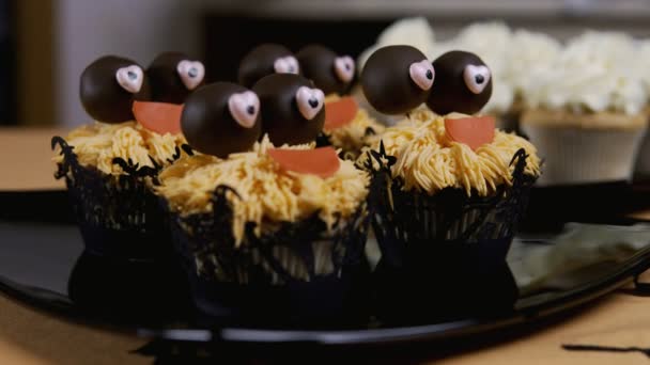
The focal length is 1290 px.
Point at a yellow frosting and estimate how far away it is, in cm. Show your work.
Position in the image: (262, 188)
Edges: (161, 181), (365, 196)
Size in the image = √((365 - 161)² + (196 - 181)²) = 205 px
True size ≈ 7.1 cm
Depth = focal length × true size / size in the image = 1290 × 7.1 / 205 = 44.7 cm
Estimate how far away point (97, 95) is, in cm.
53.2
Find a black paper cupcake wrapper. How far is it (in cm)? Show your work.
Position in the image: (274, 267)
Edges: (182, 256), (366, 275)
Size in the image = √((366 - 182)² + (275 - 256)²) = 185 px
True size ≈ 6.5 cm
Depth = focal length × true size / size in the image = 1290 × 6.5 / 185 = 45.3 cm
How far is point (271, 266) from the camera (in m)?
0.45
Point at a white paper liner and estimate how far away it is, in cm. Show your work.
Position in the image: (585, 153)
Edges: (539, 152), (636, 155)
Size in the image = √((636 - 539)² + (155 - 152)²) = 97 px
True size ≈ 5.6 cm
Depth = focal length × true size / size in the image = 1290 × 5.6 / 97 = 74.5 cm
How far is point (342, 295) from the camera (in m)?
0.47
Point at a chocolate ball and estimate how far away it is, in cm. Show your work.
Position in the image: (221, 118)
Edges: (181, 124), (259, 114)
Size in the image = √((259 - 181)² + (124 - 114)²) = 79 px
True size ≈ 2.8 cm
Depth = focal length × true size / size in the image = 1290 × 2.8 / 79 = 45.7 cm
